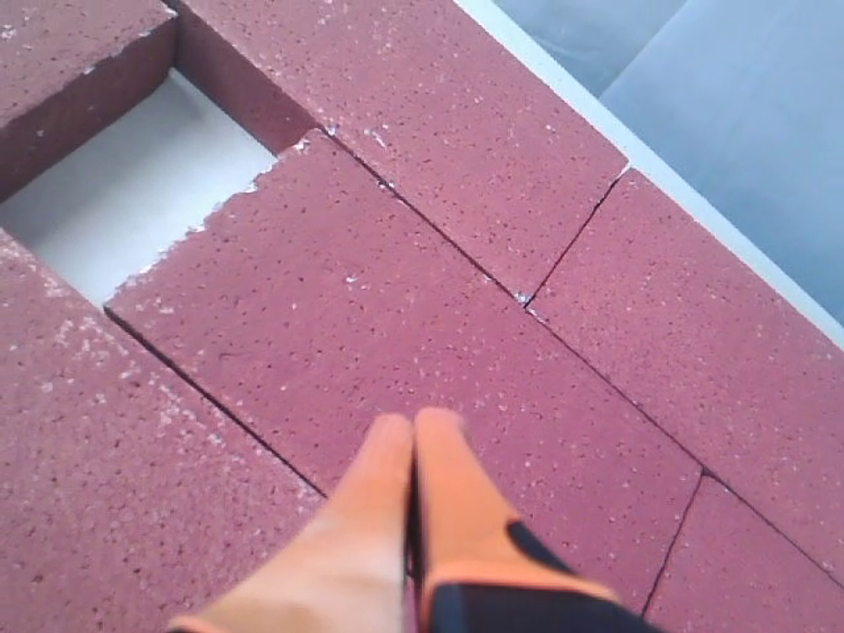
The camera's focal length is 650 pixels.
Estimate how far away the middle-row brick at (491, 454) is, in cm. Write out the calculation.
Actual span ≈ 23.4 cm
Endpoints: (210, 218), (649, 587)
Apparent span = √((649 − 210)² + (587 − 218)²) = 573 px
Depth = focal length × actual span / apparent span = 650 × 23.4 / 573 = 26.5 cm
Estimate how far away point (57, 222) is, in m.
0.286
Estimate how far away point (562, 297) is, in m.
0.307
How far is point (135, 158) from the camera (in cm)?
30.9
